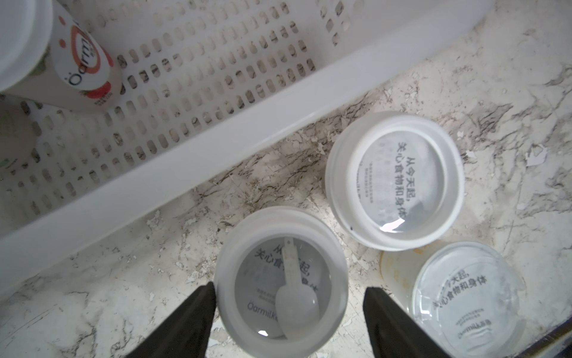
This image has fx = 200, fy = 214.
Input: If this photo were printed and then turned round through a full circle, which side would the yogurt cup at [58, 70] be on, right or left?
Output: left
Input: With the picture turned half a revolution, where would the gripper lie relative to the yogurt cup at [58, 70], right or left?
Output: left
